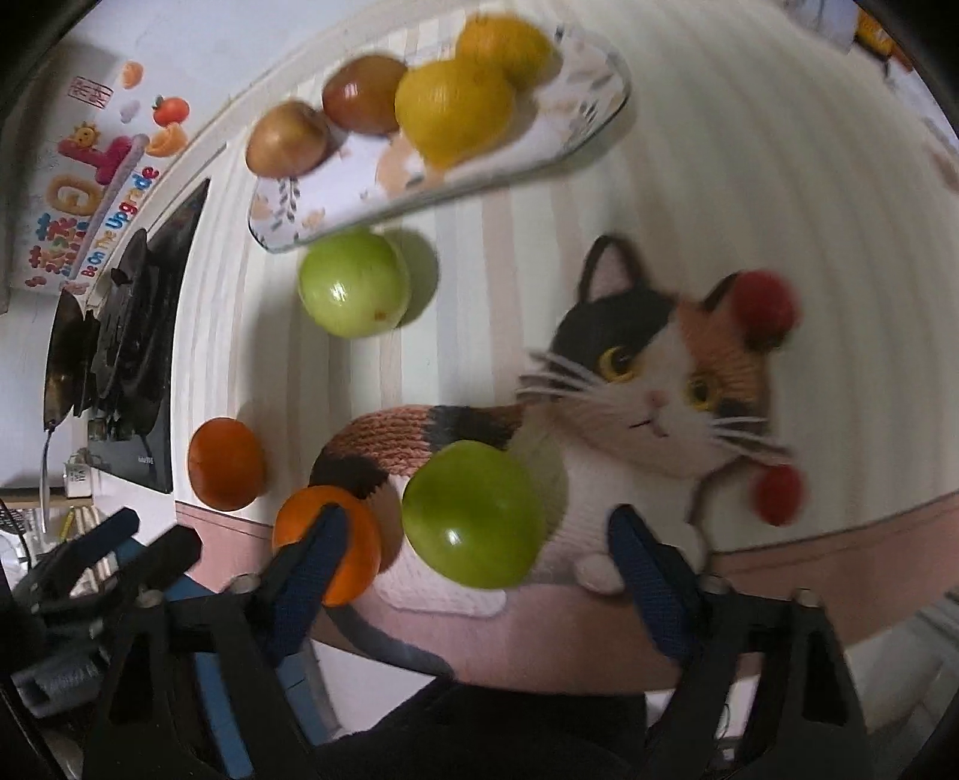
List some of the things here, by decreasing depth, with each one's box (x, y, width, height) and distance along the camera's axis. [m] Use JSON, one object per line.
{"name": "white patterned tray", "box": [249, 25, 381, 227], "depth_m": 0.206}
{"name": "orange fruit", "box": [188, 418, 78, 94], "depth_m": 0.195}
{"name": "orange fruit", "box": [272, 485, 110, 122], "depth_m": 0.159}
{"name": "green apple", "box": [298, 229, 113, 109], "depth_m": 0.152}
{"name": "yellow lemon", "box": [395, 58, 120, 112], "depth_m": 0.130}
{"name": "green apple", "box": [402, 440, 145, 149], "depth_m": 0.126}
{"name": "small red fruit", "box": [731, 270, 69, 81], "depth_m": 0.113}
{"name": "small red fruit", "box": [752, 465, 53, 62], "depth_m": 0.110}

